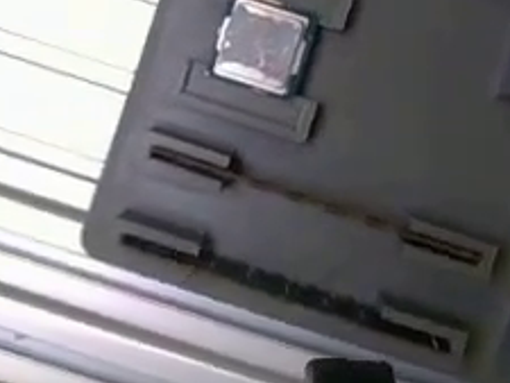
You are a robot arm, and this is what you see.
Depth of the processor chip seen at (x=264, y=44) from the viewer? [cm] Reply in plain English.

In camera coordinates, the processor chip seen at (x=264, y=44) has a depth of 35.4 cm.

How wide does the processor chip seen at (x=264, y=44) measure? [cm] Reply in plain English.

A gripper closing on the processor chip seen at (x=264, y=44) needs an opening of about 3.6 cm.

